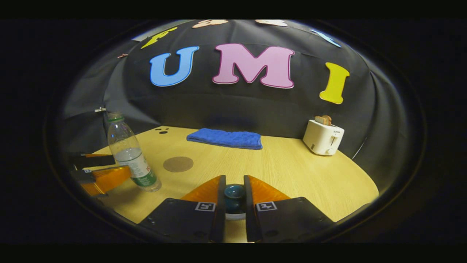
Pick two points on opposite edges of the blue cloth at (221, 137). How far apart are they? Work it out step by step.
Real size ≈ 36.3 cm
Endpoints: (189, 134), (260, 141)
Size in the image = √((260 − 189)² + (141 − 134)²) = 71 px
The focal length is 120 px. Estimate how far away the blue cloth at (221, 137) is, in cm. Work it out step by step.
Distance from the camera = focal length × real size ÷ size in the image = 120 × 36.3 ÷ 71 = 61.4 cm
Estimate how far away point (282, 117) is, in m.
0.61
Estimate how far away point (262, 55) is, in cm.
43.9
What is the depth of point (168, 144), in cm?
49.5
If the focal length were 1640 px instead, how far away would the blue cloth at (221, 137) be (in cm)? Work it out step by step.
Distance from the camera = focal length × real size ÷ size in the image = 1640 × 36.3 ÷ 71 = 838.5 cm
